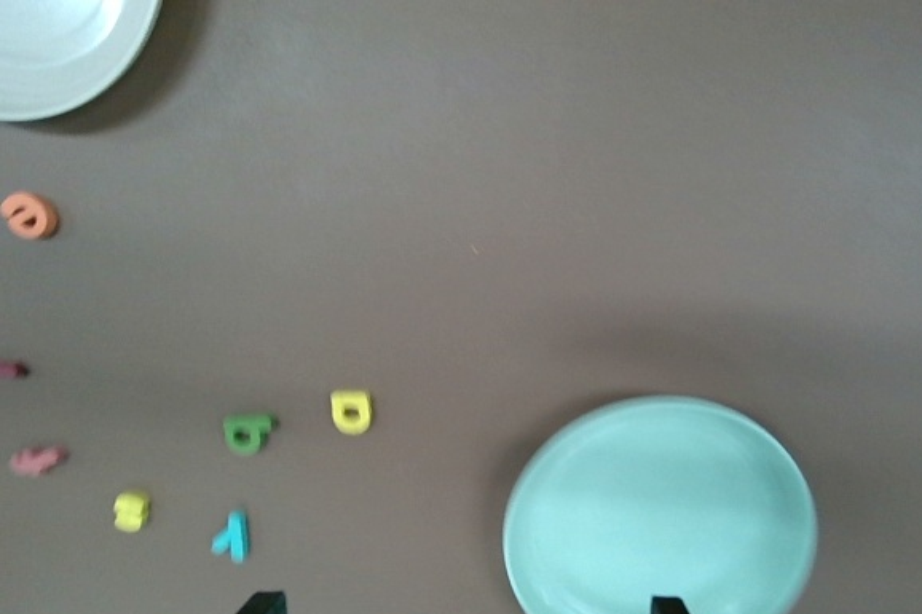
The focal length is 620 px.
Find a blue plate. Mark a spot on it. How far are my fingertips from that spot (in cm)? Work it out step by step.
Where the fingertips would meet: pixel (473, 610), depth ~ 16.4 cm
Blue plate: pixel (661, 495), depth ~ 40.6 cm
Ahead = object depth - fingertip depth = 40.6 - 16.4 = 24.2 cm
Right of the fingertips ~ 10.7 cm
Down from the fingertips ~ 1.3 cm
Distance = sqrt(ahead**2 + right**2 + down**2) = sqrt(24.2**2 + 10.7**2 + 1.3**2) = 26.5 cm
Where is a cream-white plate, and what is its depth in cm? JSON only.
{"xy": [66, 48], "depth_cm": 33.4}
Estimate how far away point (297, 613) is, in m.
0.45
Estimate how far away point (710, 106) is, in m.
0.34
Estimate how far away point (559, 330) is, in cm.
38.2
